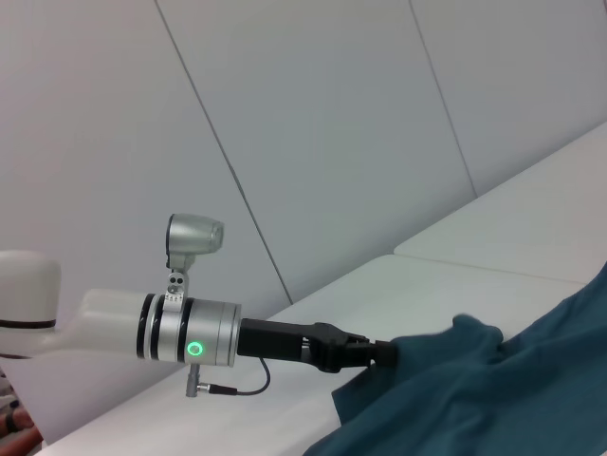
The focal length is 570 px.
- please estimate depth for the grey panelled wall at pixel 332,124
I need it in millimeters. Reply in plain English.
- Relative to the camera, the grey panelled wall at pixel 332,124 sits at a depth of 914 mm.
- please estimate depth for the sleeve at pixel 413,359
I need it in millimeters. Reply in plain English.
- Relative to the camera, the sleeve at pixel 413,359 sits at a depth of 545 mm.
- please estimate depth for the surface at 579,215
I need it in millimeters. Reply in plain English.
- Relative to the camera, the surface at 579,215 sits at a depth of 747 mm.
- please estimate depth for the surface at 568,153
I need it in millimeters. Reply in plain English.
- Relative to the camera, the surface at 568,153 sits at a depth of 1021 mm.
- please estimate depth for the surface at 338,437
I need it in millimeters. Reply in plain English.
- Relative to the camera, the surface at 338,437 sits at a depth of 483 mm.
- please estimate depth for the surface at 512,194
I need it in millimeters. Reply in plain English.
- Relative to the camera, the surface at 512,194 sits at a depth of 940 mm.
